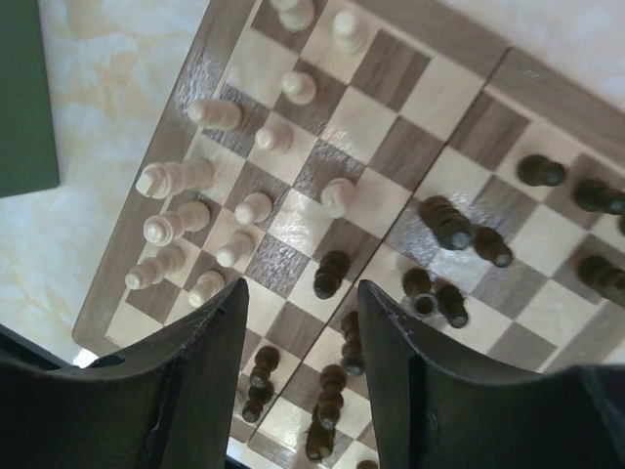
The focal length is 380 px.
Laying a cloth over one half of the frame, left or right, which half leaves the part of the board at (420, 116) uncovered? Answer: left
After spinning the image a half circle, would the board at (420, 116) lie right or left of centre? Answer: left
